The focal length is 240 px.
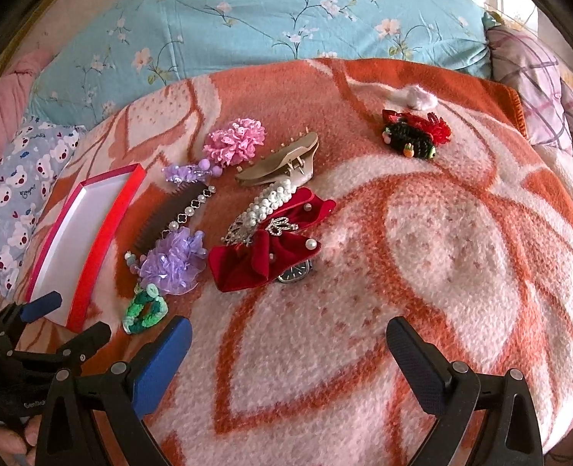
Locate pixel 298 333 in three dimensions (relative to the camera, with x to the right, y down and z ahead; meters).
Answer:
(0.008, 0.069, 0.153)

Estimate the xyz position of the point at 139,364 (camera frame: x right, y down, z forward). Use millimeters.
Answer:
(-54, 47, 64)

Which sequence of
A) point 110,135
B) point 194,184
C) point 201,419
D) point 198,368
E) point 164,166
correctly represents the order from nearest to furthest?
point 201,419 → point 198,368 → point 194,184 → point 164,166 → point 110,135

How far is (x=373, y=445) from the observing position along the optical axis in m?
0.096

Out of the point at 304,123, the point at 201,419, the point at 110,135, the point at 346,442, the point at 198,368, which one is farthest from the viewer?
the point at 110,135

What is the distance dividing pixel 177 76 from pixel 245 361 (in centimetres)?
60.1

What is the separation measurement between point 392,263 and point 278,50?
50.0 centimetres

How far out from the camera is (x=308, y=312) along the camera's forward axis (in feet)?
0.536

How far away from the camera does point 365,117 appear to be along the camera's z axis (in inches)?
12.06

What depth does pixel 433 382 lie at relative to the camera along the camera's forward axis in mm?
57

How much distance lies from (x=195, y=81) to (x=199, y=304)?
46.9 centimetres

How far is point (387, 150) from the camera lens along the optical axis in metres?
0.261

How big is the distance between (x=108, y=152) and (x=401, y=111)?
2.012 ft

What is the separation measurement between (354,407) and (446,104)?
485mm

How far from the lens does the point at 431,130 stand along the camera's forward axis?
251 millimetres

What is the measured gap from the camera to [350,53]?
41.1cm

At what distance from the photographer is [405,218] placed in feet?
0.671

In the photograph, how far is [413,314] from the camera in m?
0.138

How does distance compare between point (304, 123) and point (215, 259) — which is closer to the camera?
point (215, 259)

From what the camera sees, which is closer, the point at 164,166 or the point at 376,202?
the point at 376,202

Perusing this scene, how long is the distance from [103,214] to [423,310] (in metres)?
0.456

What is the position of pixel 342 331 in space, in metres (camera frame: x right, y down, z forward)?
(0.038, 0.066, 0.145)

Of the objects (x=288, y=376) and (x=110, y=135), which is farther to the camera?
(x=110, y=135)
